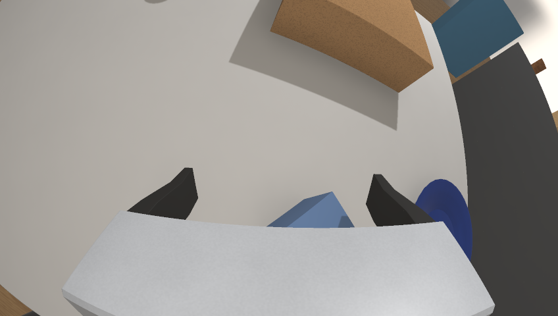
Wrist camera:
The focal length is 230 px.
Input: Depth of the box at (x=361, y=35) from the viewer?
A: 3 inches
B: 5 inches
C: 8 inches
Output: C
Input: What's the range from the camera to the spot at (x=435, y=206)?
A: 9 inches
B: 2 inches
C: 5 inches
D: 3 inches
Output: A
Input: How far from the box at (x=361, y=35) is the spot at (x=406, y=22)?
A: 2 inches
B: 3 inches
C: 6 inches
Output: B
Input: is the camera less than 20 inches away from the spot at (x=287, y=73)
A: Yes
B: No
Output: A
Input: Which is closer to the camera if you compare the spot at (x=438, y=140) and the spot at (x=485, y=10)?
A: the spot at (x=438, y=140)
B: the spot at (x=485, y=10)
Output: A
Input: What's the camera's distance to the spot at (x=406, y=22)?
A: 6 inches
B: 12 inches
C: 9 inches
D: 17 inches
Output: C
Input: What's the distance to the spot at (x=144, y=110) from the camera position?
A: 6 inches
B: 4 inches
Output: A
